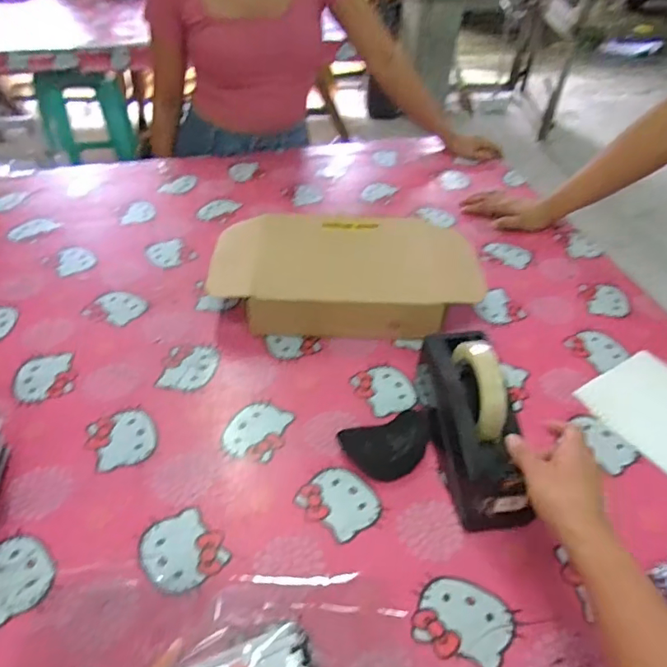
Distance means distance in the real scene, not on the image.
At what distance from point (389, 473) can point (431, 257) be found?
0.331 meters

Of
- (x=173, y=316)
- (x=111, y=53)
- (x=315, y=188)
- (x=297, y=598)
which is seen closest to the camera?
(x=297, y=598)

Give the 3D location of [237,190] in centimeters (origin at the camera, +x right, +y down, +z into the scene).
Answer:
(-19.2, -28.6, 103.2)

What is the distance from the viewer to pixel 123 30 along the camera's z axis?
6.825 ft

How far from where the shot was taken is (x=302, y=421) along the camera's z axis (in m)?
0.621

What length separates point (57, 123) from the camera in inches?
94.52

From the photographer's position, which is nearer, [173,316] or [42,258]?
[173,316]

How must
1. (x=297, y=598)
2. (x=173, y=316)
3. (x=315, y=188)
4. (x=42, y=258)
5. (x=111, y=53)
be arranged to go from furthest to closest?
(x=111, y=53) > (x=315, y=188) > (x=42, y=258) > (x=173, y=316) > (x=297, y=598)

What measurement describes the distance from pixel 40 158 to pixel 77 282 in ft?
6.040

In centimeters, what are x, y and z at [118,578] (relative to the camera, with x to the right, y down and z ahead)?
(-20.2, 23.0, 48.3)

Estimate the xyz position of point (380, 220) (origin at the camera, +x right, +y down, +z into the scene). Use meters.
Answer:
(0.074, -0.176, 0.801)

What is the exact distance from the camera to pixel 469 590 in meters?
0.485

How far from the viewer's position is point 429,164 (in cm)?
117.1

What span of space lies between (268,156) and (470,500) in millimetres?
874

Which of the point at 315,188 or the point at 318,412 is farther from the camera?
the point at 315,188

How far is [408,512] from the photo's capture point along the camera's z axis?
0.538m

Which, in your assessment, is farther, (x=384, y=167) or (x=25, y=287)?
(x=384, y=167)

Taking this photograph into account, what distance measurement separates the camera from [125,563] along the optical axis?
493 millimetres

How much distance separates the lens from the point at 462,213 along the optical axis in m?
0.979

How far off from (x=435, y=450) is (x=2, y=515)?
1.511 feet

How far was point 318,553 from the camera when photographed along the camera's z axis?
50.7 cm

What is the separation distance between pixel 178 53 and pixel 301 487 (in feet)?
3.214

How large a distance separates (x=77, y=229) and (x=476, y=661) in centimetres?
88.3
